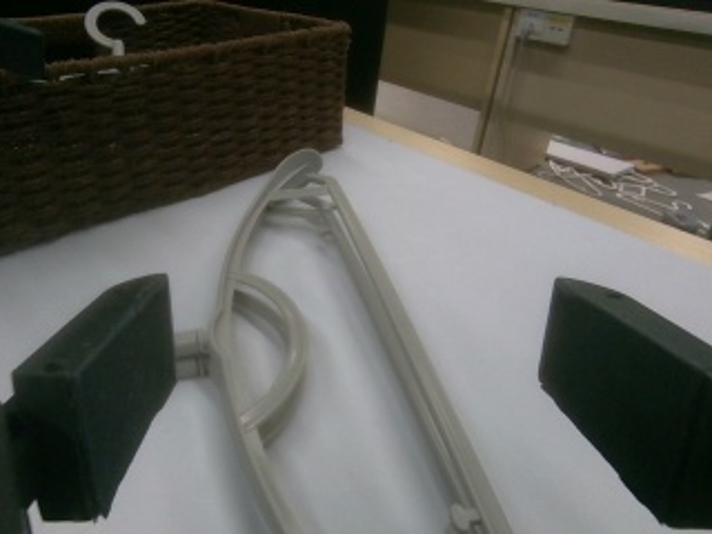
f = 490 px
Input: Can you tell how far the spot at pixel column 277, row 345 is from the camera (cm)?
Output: 27.8
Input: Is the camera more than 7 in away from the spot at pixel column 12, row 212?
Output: Yep
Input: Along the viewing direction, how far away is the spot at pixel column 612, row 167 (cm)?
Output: 231.7
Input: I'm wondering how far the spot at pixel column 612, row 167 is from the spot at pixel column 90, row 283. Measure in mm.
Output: 2463
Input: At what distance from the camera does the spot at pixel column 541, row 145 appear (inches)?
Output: 89.1
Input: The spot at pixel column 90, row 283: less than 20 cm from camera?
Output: Nope
